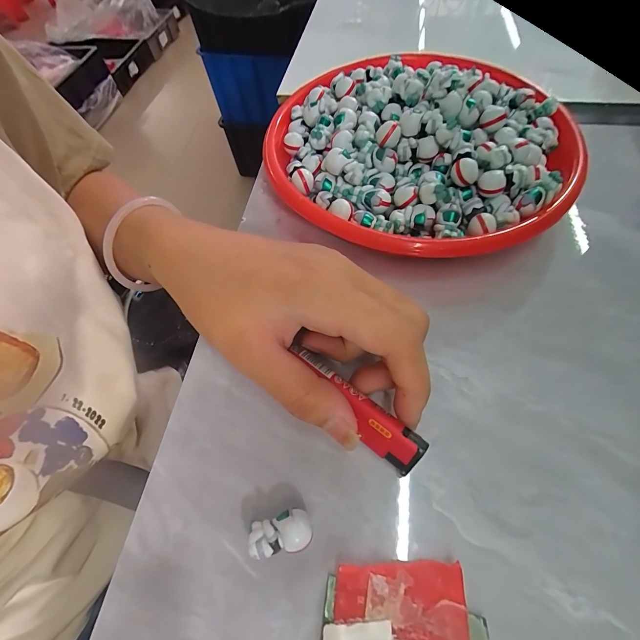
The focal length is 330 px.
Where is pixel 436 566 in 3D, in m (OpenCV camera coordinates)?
(0.044, 0.093, 0.123)

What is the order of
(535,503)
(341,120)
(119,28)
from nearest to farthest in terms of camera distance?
1. (535,503)
2. (341,120)
3. (119,28)

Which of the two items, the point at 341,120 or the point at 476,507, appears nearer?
the point at 476,507

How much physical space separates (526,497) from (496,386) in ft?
0.156

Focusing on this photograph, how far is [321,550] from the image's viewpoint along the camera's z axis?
5.16 inches

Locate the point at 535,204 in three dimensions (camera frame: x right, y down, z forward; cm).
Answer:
(11.5, -6.2, 17.5)

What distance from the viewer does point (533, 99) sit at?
0.709ft

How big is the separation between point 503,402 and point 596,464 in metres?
0.042

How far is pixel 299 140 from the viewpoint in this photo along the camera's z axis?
0.711 ft

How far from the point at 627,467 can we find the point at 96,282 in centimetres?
30.4

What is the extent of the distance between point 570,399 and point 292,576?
146mm

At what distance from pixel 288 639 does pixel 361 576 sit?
1.35 inches

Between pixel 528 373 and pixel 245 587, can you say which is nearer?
pixel 245 587

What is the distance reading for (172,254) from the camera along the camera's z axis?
0.507 ft

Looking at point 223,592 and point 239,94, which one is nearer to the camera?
point 223,592

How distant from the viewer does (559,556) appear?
12.6 cm

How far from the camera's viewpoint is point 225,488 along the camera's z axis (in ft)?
0.473

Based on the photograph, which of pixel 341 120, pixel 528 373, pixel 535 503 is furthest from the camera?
pixel 341 120

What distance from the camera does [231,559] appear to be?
0.132m

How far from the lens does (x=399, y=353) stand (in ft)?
0.406

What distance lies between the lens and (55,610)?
214 millimetres

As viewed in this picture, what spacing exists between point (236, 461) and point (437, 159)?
19.7 centimetres

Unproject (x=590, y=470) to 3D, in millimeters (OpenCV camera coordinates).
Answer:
(116, 64, 140)
